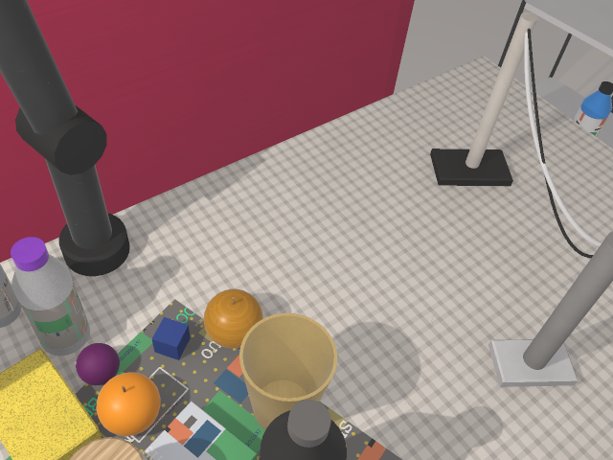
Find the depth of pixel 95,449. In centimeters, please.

about 49.9 cm

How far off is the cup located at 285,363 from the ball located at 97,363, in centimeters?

about 18.9 cm

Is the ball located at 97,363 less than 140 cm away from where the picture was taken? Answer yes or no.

yes

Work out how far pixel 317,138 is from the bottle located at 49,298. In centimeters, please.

about 46.2 cm

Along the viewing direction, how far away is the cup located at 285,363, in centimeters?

about 64.5 cm

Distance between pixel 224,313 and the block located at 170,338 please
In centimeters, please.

about 6.4 cm

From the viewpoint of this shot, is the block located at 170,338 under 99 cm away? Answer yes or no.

yes

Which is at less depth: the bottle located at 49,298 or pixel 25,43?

pixel 25,43

